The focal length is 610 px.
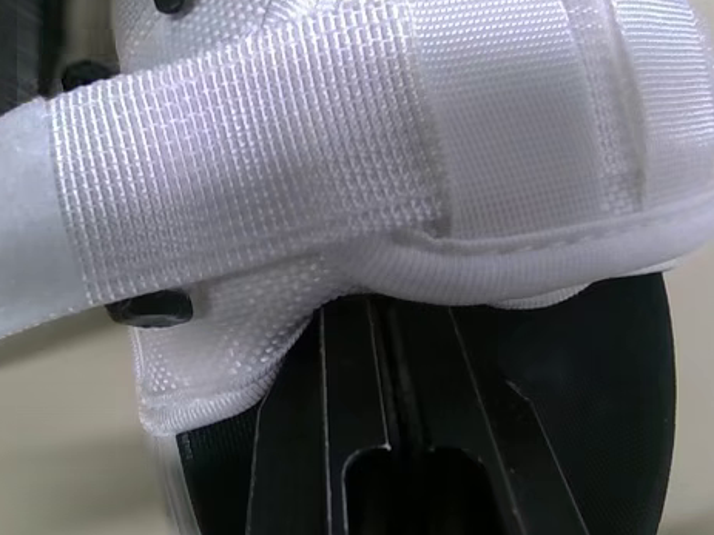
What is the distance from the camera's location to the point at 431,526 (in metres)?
0.062

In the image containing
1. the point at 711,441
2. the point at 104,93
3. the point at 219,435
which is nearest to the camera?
the point at 104,93

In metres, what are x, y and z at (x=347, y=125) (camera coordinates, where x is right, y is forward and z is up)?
(-0.001, 0.062, 0.015)

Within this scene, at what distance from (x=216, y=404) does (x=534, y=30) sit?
0.058 meters

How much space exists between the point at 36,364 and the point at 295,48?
2.80 inches

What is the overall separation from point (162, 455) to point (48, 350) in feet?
0.092

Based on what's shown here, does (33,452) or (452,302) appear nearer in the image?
(452,302)

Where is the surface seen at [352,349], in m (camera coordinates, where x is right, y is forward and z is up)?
(-0.001, 0.071, -0.010)

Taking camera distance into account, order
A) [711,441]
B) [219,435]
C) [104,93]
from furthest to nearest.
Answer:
[711,441]
[219,435]
[104,93]

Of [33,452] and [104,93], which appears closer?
[104,93]

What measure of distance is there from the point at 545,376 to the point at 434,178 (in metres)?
0.048

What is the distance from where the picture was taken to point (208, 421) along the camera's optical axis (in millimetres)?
77

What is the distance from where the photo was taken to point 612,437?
10.1 centimetres

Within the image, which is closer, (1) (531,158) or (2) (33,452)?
(1) (531,158)

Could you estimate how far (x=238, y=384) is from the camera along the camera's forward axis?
7.4 centimetres

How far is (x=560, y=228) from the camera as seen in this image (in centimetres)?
6.7

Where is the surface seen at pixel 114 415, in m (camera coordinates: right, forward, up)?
(-0.040, 0.096, -0.024)

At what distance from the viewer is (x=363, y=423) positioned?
6.2 cm

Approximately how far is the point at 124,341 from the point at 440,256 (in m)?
0.063

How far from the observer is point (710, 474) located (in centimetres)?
11.3

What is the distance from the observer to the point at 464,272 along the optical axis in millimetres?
65

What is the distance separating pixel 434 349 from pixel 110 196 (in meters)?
0.040

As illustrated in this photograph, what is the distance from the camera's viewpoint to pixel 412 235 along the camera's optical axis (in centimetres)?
6.5
